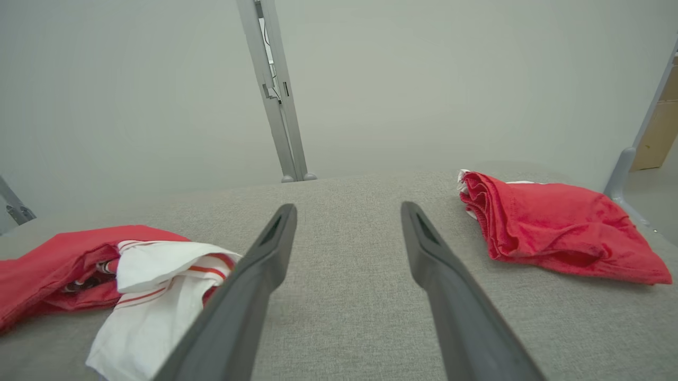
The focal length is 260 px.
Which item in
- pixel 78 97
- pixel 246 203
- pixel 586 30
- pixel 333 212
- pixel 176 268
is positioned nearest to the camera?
pixel 176 268

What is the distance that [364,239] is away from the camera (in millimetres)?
312

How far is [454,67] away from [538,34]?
19.8 centimetres

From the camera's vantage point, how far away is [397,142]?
728 mm

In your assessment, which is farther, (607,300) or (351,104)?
(351,104)

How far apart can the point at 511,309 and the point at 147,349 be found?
29.6 centimetres

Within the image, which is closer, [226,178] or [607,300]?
[607,300]

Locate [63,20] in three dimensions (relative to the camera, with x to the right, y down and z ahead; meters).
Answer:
(-0.666, -0.410, 0.584)

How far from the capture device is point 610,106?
2.146 ft

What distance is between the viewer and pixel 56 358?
0.223 m

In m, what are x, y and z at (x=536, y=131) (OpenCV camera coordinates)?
(0.540, -0.158, 0.697)

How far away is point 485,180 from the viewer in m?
0.282

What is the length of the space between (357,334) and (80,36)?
0.907 meters

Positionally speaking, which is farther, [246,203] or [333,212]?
[246,203]

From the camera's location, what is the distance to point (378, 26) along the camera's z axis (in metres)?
0.586

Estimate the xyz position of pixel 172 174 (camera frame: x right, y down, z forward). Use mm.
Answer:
(-512, -44, 798)

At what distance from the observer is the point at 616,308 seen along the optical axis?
0.691 feet

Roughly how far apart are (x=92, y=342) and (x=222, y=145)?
587mm

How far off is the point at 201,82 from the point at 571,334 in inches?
31.80

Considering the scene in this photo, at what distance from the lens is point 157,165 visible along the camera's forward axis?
0.784 m

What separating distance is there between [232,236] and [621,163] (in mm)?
1047

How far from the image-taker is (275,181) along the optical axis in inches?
31.50

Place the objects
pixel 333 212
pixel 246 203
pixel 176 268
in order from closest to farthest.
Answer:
pixel 176 268 → pixel 333 212 → pixel 246 203
